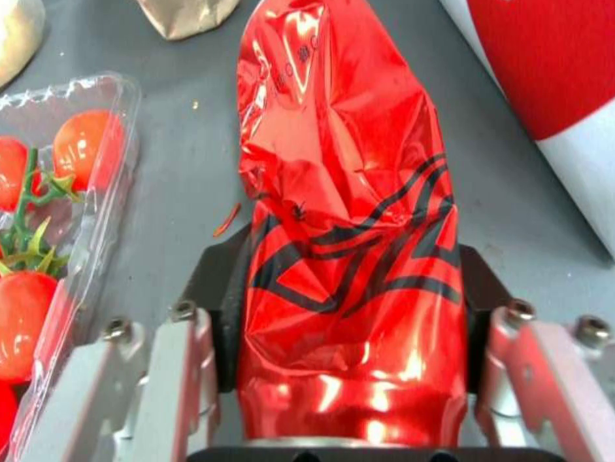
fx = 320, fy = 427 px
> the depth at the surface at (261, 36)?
Looks like 12.9 cm.
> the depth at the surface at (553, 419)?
Looks like 6.2 cm.
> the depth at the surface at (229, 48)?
Looks like 20.4 cm.
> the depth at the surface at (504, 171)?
Looks like 13.7 cm.
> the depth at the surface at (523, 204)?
Looks like 12.9 cm.
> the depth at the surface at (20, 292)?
Looks like 11.0 cm.
